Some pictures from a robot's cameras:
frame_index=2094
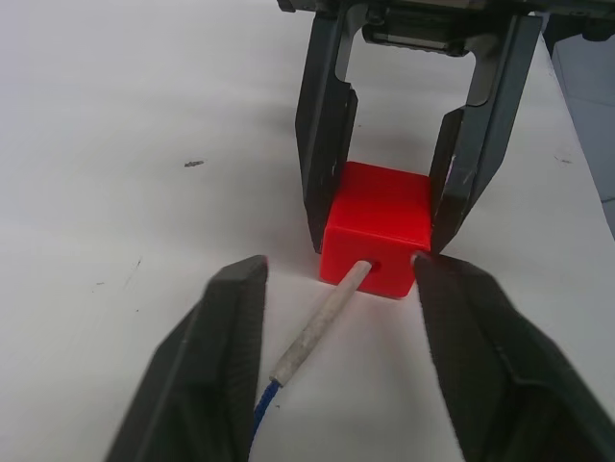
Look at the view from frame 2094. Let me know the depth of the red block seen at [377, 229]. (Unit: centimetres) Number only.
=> 10.2
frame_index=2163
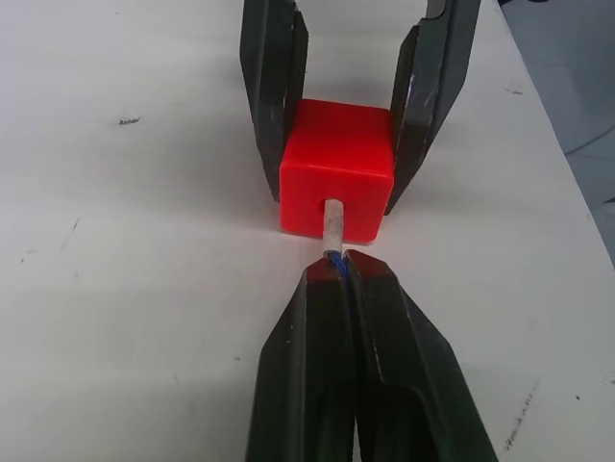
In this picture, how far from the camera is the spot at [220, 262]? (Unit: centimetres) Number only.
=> 10.7
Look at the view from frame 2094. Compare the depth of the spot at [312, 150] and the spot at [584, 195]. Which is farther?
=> spot at [584, 195]
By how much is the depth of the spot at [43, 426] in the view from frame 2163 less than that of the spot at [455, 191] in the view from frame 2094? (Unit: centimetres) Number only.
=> 2.2
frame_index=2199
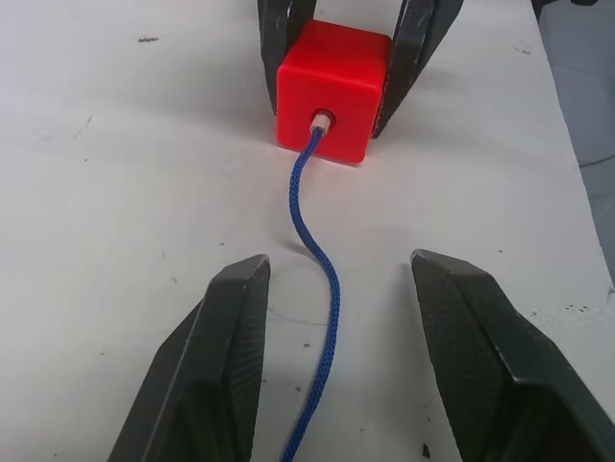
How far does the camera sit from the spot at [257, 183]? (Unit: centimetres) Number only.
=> 11.6
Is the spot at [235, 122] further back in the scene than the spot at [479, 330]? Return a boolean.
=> True
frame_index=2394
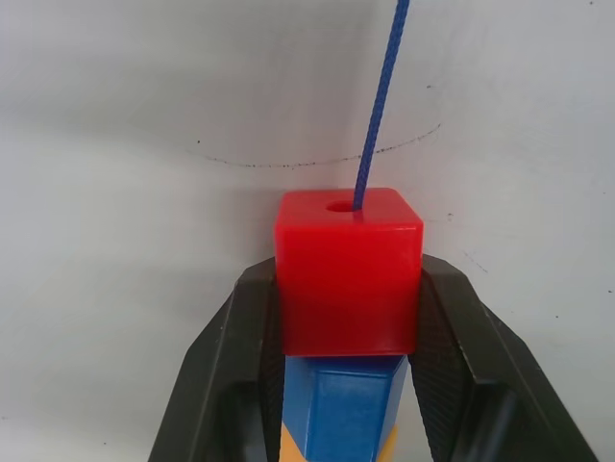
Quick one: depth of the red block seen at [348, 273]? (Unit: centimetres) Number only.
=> 7.6
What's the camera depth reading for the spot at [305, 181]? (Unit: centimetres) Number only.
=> 10.5
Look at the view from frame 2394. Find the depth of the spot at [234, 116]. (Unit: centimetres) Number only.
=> 9.9
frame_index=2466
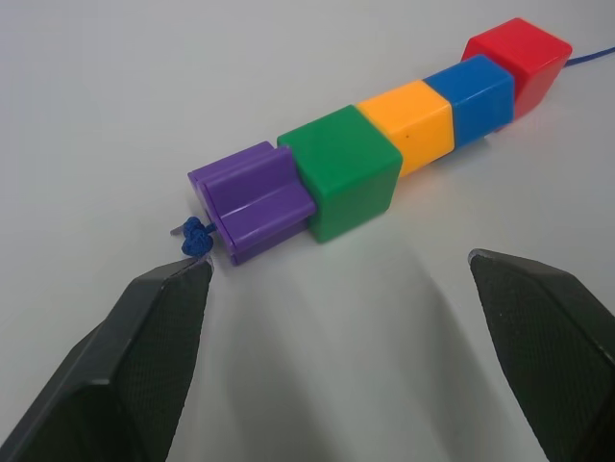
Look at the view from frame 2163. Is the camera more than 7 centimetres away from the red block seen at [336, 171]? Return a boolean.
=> True
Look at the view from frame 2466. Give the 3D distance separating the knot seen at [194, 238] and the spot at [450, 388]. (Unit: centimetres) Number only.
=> 9.6
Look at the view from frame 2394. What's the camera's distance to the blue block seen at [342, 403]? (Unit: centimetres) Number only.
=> 8.9
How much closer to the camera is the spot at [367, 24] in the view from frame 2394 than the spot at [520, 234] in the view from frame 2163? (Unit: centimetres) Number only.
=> 2.8
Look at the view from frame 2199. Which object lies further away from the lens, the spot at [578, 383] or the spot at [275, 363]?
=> spot at [275, 363]
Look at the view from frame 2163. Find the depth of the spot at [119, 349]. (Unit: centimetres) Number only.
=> 9.2
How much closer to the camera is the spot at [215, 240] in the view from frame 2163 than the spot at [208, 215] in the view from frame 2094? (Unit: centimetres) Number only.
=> 2.6
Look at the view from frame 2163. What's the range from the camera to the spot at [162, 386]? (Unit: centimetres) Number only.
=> 8.8
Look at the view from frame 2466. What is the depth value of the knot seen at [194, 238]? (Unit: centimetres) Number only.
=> 13.2
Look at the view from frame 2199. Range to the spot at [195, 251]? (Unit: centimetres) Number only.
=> 10.2
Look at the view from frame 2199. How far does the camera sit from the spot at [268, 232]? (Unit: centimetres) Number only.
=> 10.7
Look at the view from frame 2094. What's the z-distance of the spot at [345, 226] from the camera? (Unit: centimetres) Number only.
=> 10.3
